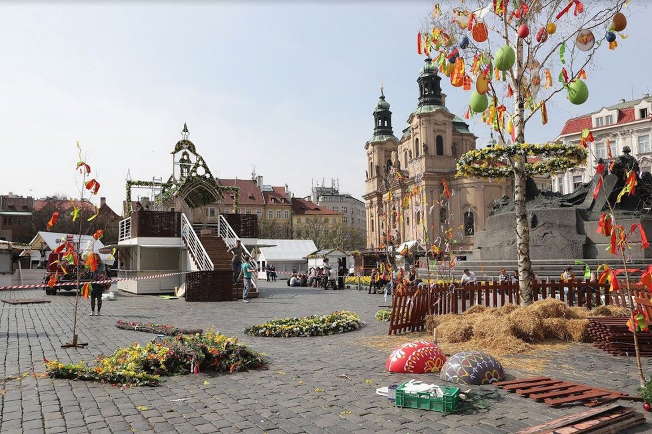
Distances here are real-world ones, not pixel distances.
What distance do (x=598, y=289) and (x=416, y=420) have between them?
1078 centimetres

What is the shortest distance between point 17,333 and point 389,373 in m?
9.40

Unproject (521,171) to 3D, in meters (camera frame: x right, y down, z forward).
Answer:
(4.79, -1.13, 12.56)

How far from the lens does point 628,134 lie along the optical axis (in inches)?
2534

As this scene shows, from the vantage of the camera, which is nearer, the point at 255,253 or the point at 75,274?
the point at 75,274

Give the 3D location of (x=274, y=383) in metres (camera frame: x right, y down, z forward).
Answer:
(-0.73, 2.37, 7.27)

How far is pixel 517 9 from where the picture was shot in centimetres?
1223

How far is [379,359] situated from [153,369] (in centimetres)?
377

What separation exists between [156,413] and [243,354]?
2.62m

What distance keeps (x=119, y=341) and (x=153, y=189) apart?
22044 millimetres

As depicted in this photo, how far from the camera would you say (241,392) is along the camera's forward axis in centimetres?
681

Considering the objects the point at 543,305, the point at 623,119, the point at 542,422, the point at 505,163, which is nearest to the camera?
the point at 542,422

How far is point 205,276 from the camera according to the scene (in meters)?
21.7

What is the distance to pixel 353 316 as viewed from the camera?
1343 centimetres

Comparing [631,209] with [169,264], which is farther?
[169,264]

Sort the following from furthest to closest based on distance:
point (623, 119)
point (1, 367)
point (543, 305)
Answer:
point (623, 119)
point (543, 305)
point (1, 367)

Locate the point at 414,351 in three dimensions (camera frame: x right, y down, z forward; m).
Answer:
(1.38, 2.10, 8.01)

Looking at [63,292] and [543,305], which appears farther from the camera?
[63,292]

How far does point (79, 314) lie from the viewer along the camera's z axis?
53.9ft

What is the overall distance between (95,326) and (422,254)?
35754 mm

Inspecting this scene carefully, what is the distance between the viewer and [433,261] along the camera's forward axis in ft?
37.8

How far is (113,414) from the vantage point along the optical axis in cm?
579

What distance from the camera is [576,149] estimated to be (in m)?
12.9
